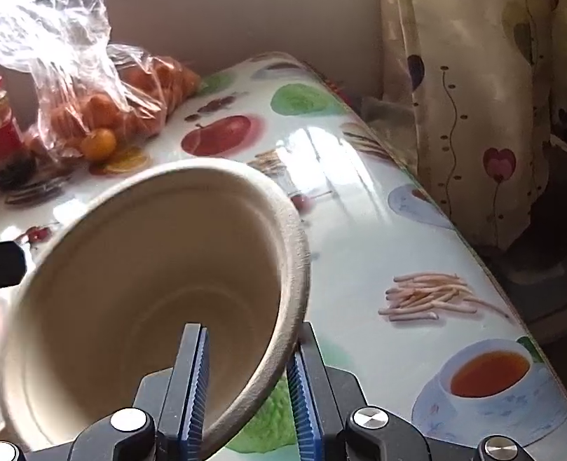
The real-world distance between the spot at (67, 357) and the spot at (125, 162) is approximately 33.9 cm.
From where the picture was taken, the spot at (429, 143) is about 49.2 cm away.
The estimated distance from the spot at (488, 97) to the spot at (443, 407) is 37.2 cm.
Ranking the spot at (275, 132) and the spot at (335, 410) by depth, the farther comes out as the spot at (275, 132).
